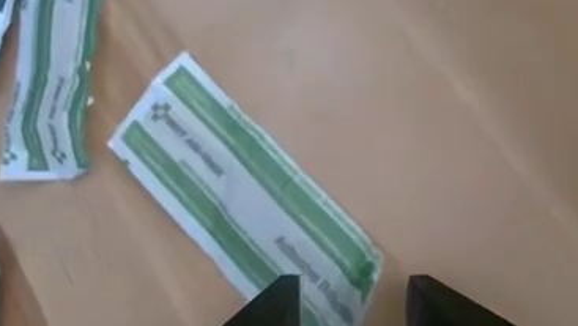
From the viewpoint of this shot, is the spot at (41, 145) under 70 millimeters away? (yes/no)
no

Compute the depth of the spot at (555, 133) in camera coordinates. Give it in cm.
10.0 centimeters

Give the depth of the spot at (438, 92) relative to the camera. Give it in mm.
112 millimeters

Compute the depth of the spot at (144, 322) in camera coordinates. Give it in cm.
14.0 centimeters

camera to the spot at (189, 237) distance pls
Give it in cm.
13.6 centimeters

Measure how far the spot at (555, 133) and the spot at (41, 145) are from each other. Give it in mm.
145 millimeters

